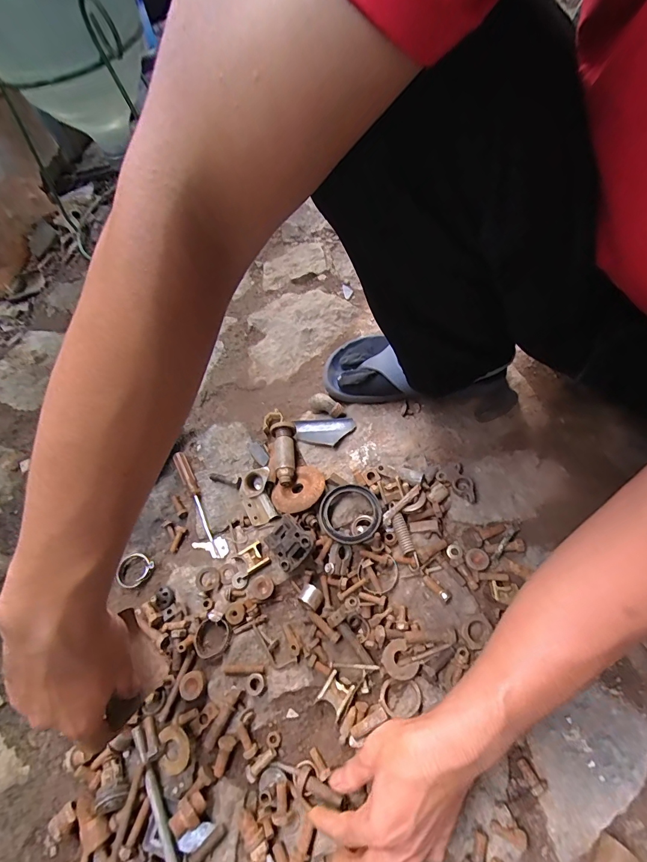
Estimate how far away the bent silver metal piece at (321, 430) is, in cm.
54.3
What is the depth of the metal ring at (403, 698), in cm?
39.0
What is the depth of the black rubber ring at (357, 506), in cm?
47.6
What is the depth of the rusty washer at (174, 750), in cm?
37.8
